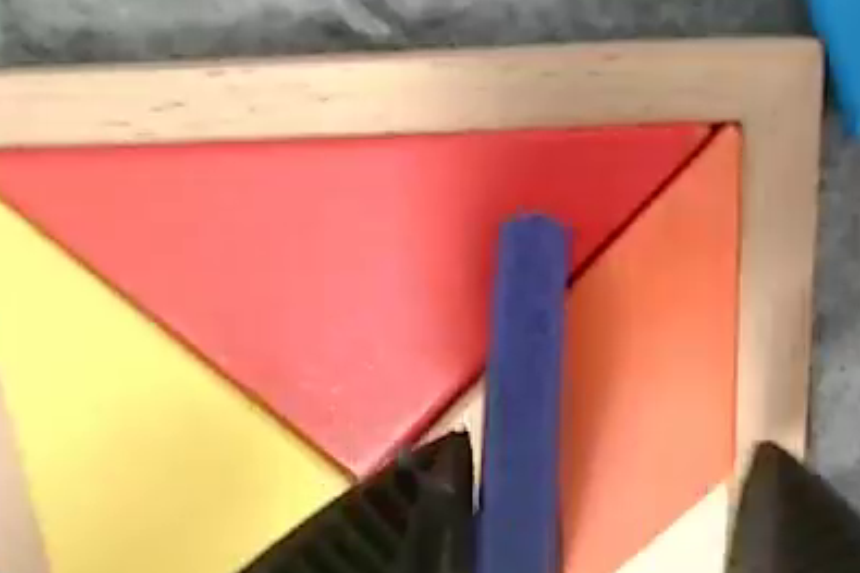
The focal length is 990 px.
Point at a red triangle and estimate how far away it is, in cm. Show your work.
Pixel: (323, 266)
Opposite edges: (335, 139), (346, 466)
Size in the image = √((346 − 335)² + (466 − 139)²) = 327 px
True size ≈ 4.7 cm
Distance = focal length × true size / size in the image = 990 × 4.7 / 327 = 14.2 cm
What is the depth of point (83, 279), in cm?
13.5
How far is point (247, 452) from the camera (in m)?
0.142
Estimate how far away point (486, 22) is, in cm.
12.7
